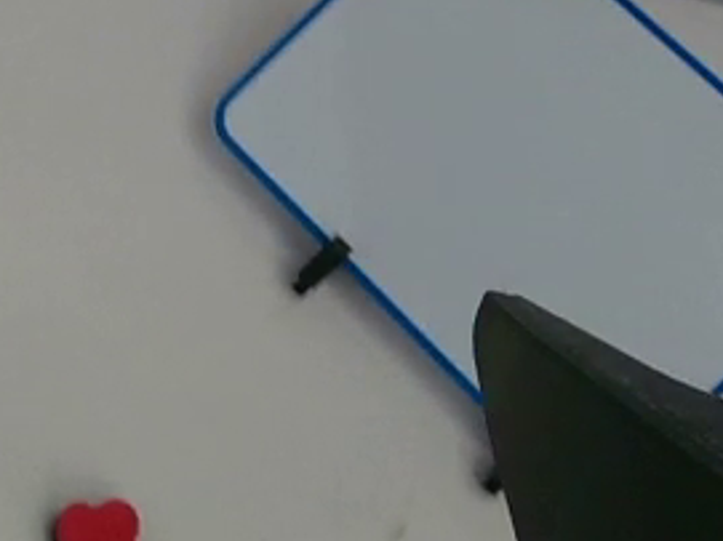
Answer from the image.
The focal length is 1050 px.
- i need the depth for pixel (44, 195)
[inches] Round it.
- 22 in
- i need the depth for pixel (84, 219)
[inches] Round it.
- 22 in
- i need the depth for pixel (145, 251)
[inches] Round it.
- 22 in
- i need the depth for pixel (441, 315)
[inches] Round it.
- 23 in
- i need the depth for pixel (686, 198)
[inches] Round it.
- 23 in
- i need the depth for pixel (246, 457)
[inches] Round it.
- 21 in
